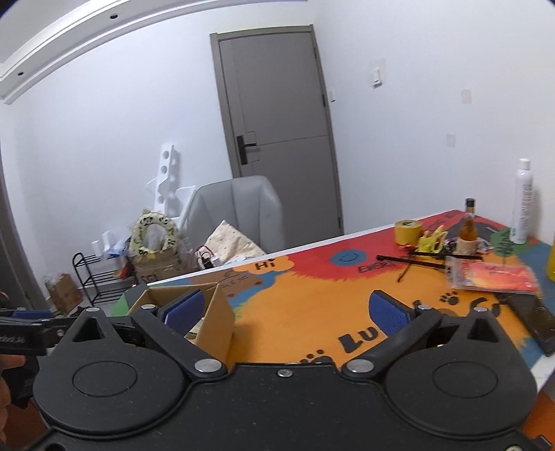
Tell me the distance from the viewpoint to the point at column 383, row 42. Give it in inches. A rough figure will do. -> 40 inches
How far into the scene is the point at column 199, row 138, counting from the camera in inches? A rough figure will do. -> 75 inches
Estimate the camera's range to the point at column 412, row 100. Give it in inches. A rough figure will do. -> 39 inches
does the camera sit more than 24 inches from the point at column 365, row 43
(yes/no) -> yes
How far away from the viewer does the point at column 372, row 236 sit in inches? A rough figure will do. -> 30 inches
